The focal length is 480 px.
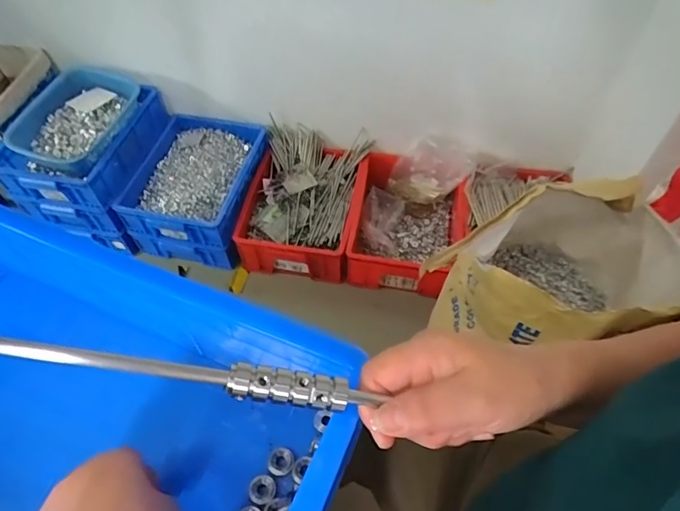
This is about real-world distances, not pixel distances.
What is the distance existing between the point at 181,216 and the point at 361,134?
0.610m

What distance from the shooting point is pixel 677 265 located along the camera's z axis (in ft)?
2.505

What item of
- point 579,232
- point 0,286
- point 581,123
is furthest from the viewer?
point 581,123

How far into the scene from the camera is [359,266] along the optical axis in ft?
4.282

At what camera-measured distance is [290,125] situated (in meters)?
1.623

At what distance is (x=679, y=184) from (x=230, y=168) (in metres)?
1.149

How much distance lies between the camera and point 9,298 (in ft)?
1.538

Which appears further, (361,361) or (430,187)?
(430,187)

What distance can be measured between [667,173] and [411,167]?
2.288 ft

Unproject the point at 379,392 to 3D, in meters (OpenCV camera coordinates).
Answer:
(0.023, 0.080, 0.278)

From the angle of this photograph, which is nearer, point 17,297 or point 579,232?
point 17,297

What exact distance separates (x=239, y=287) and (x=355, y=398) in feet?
3.904

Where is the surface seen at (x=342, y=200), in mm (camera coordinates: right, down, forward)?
(8, -165, 1435)

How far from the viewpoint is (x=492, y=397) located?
258 mm

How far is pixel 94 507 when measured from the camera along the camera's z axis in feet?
0.807

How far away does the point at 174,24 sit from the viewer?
5.436ft

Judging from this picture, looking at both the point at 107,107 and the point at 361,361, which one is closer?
the point at 361,361

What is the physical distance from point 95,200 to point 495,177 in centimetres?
116.0

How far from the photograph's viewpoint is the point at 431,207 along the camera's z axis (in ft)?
4.935

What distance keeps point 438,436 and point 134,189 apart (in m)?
1.347

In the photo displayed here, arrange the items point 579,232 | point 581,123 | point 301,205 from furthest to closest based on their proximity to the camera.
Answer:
point 301,205 → point 581,123 → point 579,232

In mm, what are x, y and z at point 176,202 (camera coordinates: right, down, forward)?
(-465, -150, 1368)

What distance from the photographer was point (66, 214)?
1385 mm
